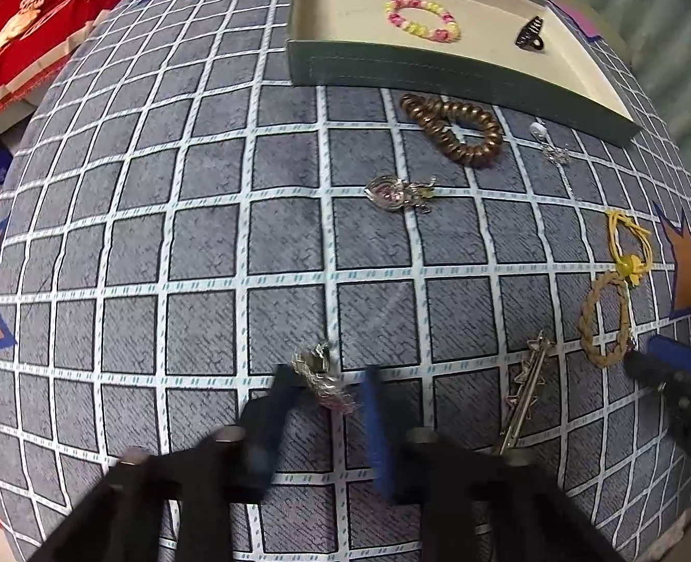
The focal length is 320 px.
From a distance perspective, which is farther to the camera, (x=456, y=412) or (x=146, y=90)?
(x=146, y=90)

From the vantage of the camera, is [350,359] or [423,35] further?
[423,35]

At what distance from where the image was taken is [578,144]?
0.179 meters

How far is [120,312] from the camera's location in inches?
4.93

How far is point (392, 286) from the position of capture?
0.138 metres

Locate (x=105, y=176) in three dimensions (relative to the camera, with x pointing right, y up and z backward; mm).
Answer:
(-142, 65, -143)

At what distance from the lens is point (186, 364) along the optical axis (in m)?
0.123

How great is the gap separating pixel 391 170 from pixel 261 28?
0.568 feet

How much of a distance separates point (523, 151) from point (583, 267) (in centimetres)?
8.0

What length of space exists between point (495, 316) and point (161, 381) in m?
0.156

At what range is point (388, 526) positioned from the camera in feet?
0.359

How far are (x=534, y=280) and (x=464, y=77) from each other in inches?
4.98

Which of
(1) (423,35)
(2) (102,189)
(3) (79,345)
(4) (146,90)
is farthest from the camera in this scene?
(1) (423,35)

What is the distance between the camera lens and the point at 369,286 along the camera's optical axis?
13.7 cm

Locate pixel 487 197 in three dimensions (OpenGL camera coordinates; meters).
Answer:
(0.076, 0.045, -0.155)

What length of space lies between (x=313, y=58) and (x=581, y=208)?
0.186 meters

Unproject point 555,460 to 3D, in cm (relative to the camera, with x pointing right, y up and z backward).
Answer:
(11.2, -9.2, -12.0)

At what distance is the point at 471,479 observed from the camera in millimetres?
62

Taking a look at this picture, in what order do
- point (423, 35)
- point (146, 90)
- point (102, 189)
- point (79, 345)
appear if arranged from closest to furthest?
1. point (79, 345)
2. point (102, 189)
3. point (146, 90)
4. point (423, 35)

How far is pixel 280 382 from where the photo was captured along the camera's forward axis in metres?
0.106

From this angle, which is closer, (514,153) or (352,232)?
(352,232)

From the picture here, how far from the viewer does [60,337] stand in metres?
0.118

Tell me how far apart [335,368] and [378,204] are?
76mm
